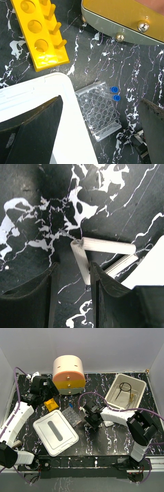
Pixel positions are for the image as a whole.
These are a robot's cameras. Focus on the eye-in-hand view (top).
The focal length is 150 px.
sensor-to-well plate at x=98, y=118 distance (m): 0.39
